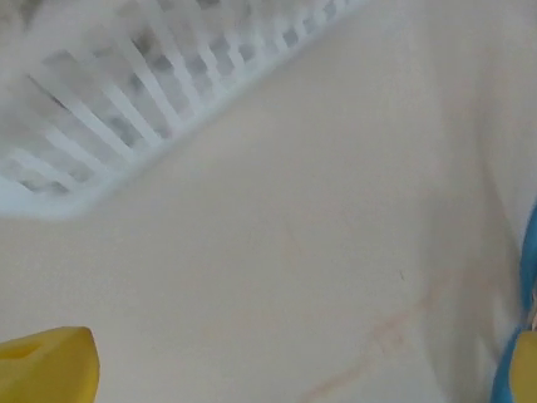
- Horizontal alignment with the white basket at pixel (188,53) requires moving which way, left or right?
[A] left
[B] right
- A
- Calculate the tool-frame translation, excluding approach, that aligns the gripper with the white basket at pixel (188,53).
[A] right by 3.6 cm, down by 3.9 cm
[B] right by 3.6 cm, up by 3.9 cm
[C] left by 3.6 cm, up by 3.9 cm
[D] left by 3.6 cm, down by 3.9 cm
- C
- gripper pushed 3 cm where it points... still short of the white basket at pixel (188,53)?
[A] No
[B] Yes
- B
